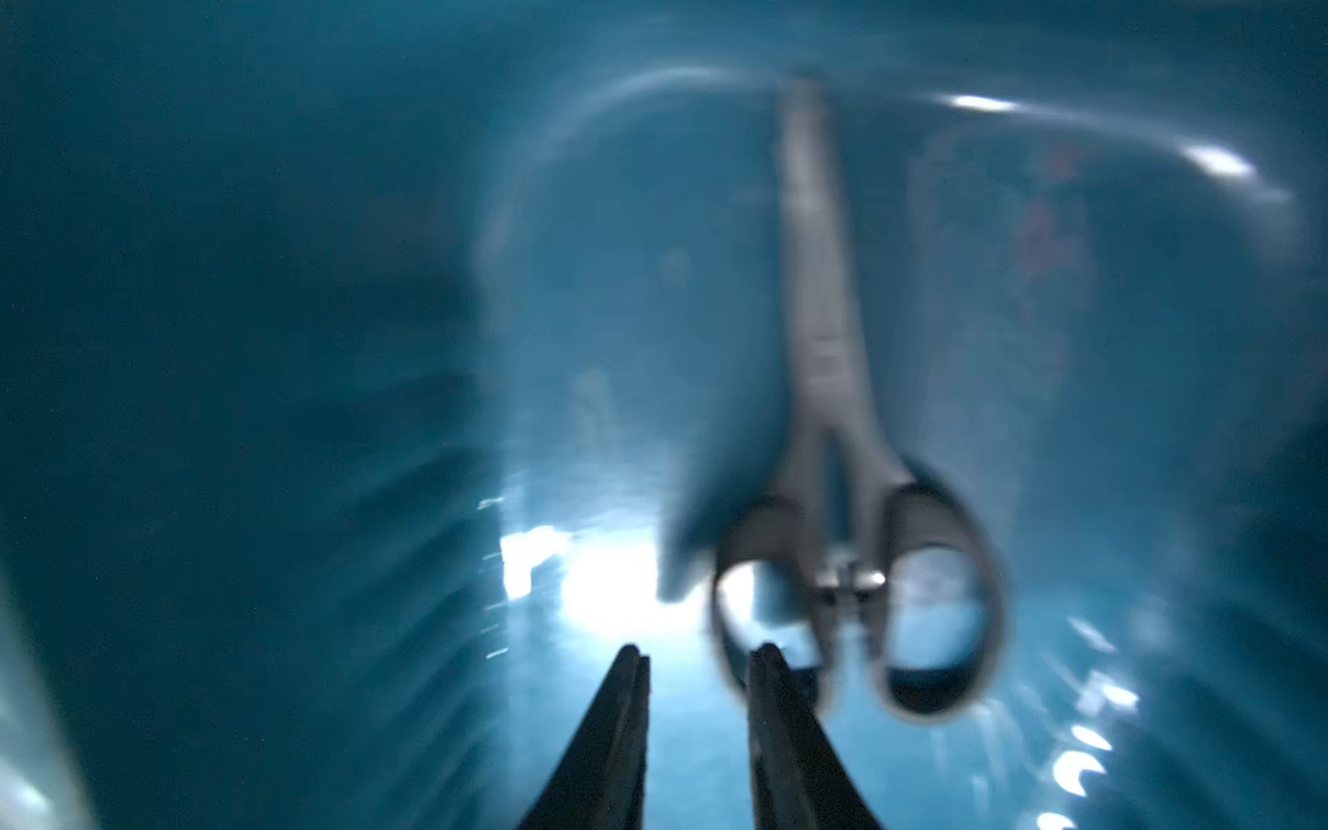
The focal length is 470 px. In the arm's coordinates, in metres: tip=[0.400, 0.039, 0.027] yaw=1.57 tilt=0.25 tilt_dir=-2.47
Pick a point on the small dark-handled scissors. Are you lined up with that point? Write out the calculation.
Small dark-handled scissors: at (906, 517)
Where the gripper would land: (683, 633)
Offset right in the picture ≈ 0.043 m
Offset up in the picture ≈ 0.032 m
Picture right, in the arm's axes = (cos(yaw), sin(yaw)) = (cos(1.57), sin(1.57)) = (0.001, 1.000)
Picture up, in the arm's axes = (-sin(yaw), cos(yaw)) = (-1.000, 0.001)
Move = offset right × picture right + offset up × picture up = 0.043 × (0.001, 1.000) + 0.032 × (-1.000, 0.001) = (-0.032, 0.043) m
Target = tip + move = (0.400, 0.039) + (-0.032, 0.043) = (0.368, 0.082) m
Distance to move = √((-0.032)² + 0.043²) = 0.054 m
Lined up (within 0.02 m)? 0.054 ≥ 0.02, so no
